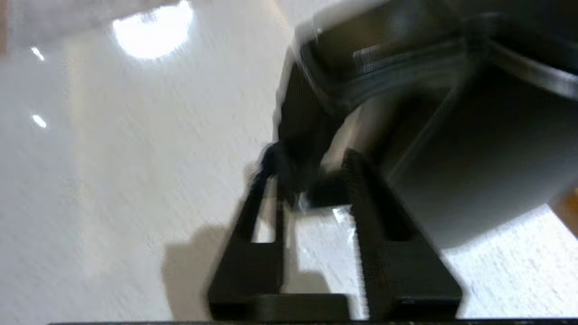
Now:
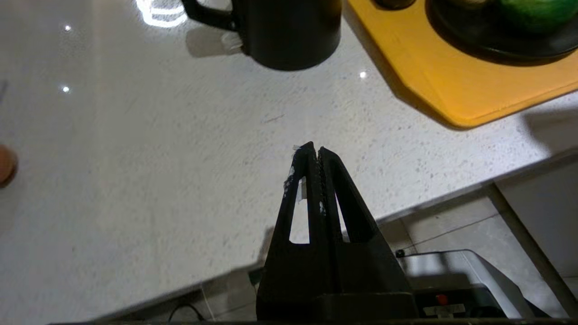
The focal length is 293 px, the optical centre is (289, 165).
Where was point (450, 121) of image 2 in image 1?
out of view
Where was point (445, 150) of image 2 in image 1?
out of view
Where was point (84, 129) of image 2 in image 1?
out of view
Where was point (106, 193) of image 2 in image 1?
out of view
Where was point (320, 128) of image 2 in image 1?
out of view
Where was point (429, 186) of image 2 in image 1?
out of view
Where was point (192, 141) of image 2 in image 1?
out of view
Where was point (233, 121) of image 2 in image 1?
out of view
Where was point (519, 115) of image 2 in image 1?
out of view
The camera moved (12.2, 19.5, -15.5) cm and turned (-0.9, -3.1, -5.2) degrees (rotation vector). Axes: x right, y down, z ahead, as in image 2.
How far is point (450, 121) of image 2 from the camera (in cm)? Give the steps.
Match in image 1: out of view, so can't triangulate
Estimated depth ≈ 31.5 cm
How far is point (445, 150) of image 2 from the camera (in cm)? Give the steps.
Match in image 1: out of view, so can't triangulate
Estimated depth ≈ 31.3 cm
